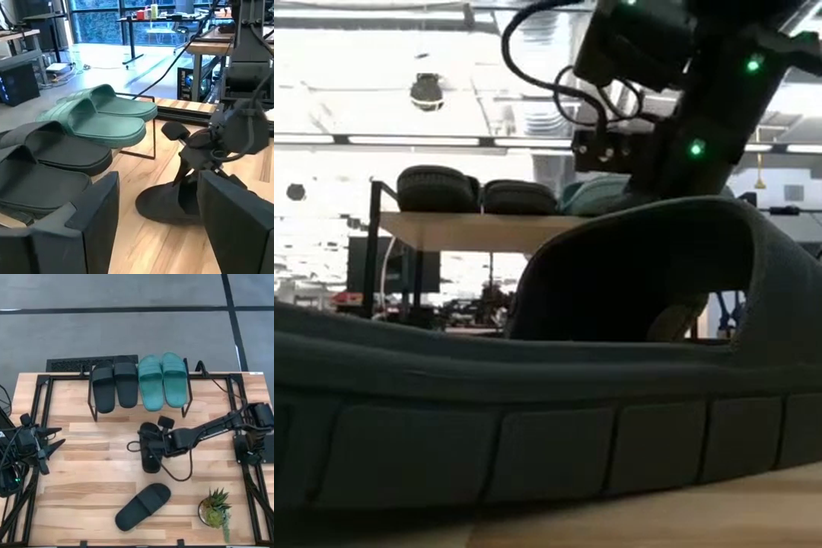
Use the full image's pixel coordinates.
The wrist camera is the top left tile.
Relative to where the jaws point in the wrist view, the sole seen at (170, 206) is 9.0 inches down.
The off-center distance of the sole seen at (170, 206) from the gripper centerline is 2.1 inches to the right.
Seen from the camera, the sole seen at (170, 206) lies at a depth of 18.7 inches.
